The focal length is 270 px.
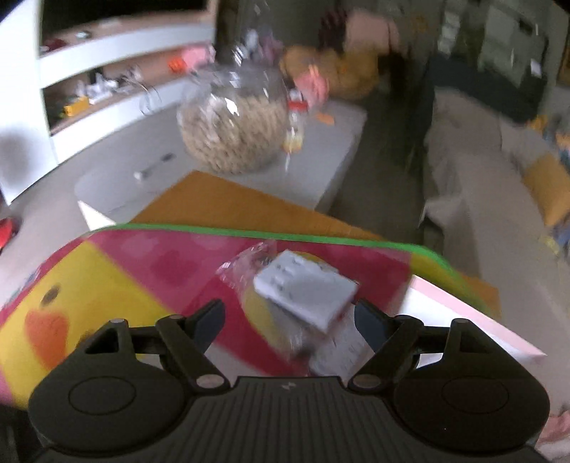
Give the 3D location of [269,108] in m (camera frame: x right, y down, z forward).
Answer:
(-0.045, -0.303, 0.556)

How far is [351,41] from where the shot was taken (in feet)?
5.638

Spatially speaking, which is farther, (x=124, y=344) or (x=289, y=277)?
(x=289, y=277)

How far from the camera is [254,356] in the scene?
21.7 centimetres

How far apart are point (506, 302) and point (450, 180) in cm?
64.2

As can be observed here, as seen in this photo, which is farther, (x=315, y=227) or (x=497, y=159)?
(x=497, y=159)

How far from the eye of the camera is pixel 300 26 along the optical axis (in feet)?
9.121

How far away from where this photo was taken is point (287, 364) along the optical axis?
0.709 ft

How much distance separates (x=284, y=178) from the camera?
638mm

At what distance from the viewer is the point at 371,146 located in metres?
1.778

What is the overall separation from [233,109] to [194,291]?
0.441 meters

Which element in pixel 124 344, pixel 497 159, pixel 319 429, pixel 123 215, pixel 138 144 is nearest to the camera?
pixel 319 429

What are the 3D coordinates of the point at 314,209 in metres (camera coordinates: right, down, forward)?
(0.053, -0.069, 0.572)

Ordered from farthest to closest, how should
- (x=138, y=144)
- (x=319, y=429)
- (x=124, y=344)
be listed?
(x=138, y=144), (x=124, y=344), (x=319, y=429)

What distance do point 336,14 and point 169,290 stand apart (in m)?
2.538

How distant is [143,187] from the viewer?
0.542 metres

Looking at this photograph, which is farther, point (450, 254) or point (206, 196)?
point (450, 254)

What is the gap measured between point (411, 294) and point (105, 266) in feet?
1.017

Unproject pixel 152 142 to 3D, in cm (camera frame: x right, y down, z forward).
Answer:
(-41.5, -29.7, 69.1)

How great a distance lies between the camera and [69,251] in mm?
255

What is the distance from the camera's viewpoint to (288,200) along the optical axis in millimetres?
580

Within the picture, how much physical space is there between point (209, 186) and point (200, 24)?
7.677 ft

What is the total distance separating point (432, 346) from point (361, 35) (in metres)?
2.410
